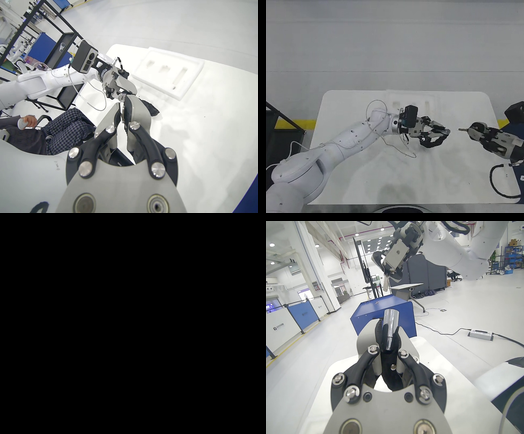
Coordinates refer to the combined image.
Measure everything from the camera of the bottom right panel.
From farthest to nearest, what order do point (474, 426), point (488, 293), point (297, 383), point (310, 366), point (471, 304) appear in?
1. point (488, 293)
2. point (471, 304)
3. point (310, 366)
4. point (297, 383)
5. point (474, 426)

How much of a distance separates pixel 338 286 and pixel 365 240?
131.50 inches

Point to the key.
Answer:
(386, 282)

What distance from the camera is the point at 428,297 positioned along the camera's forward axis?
3.74 meters

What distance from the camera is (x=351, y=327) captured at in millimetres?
2789

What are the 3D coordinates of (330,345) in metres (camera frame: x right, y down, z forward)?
(-1.330, 0.361, 2.151)

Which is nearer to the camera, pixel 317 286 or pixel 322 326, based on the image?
pixel 322 326

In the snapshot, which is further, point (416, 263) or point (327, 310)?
point (327, 310)

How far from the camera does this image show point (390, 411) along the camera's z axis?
0.05 meters

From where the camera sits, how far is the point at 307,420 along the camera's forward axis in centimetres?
28.8

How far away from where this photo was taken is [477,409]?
0.23 metres

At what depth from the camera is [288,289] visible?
15.442 ft

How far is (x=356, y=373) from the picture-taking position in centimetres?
7.2

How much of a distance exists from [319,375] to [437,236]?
6.158ft

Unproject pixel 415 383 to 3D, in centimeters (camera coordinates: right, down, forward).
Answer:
(1.9, 3.9, 6.8)

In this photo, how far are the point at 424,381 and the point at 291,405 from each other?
68.87 inches

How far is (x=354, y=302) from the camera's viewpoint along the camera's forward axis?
657.1 centimetres

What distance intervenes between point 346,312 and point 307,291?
2666 millimetres
